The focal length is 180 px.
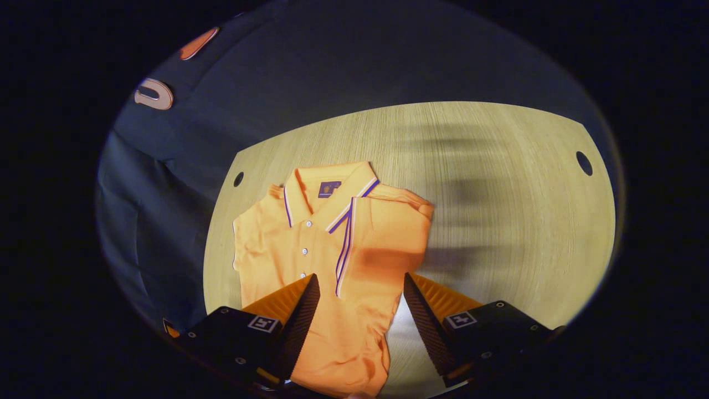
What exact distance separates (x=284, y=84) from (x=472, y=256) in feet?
1.36

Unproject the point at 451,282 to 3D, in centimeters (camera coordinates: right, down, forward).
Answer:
(10.7, 10.0, 15.9)

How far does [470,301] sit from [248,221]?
410 millimetres

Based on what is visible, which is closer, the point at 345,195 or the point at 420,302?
the point at 420,302

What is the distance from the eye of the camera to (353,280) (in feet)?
0.64

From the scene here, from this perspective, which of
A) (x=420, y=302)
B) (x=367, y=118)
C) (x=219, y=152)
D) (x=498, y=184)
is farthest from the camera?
(x=219, y=152)

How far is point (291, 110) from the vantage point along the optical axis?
325 millimetres

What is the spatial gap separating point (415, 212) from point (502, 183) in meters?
0.13

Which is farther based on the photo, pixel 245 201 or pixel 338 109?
pixel 245 201

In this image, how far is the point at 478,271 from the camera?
15.0 cm

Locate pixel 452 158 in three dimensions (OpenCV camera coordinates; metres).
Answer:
(0.134, -0.072, 0.213)

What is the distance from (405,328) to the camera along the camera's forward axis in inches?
6.12

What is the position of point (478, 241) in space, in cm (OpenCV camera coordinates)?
(14.0, 4.8, 16.3)

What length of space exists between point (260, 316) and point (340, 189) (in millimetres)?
212

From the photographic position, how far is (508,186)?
0.539 feet

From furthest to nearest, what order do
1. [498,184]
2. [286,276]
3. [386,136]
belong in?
[386,136], [286,276], [498,184]

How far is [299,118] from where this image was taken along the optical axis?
359mm

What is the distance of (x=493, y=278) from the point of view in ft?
0.45

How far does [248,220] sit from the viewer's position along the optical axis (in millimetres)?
349

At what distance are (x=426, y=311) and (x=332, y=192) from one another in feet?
0.74

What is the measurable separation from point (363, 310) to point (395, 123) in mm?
324

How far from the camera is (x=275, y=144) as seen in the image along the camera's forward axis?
1.381 ft

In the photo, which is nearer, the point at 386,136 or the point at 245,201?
the point at 386,136
